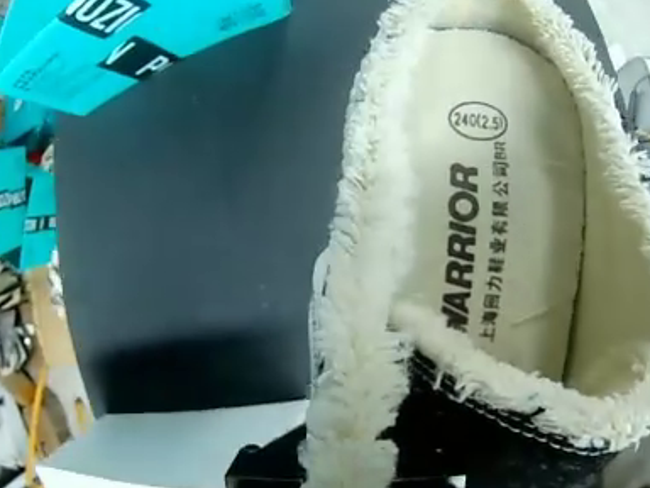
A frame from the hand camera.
What's the range from the camera to point (227, 431)? -> The distance from the camera to point (227, 431) is 28.2 centimetres.
At what distance from the camera does point (117, 232) appear? -> In this image, the depth of point (117, 232) is roughly 34.6 centimetres.
Is point (312, 19) nearer to the point the photo was taken from than point (61, 204)? -> yes
Distance of point (136, 441) from camera < 60 centimetres? -> yes
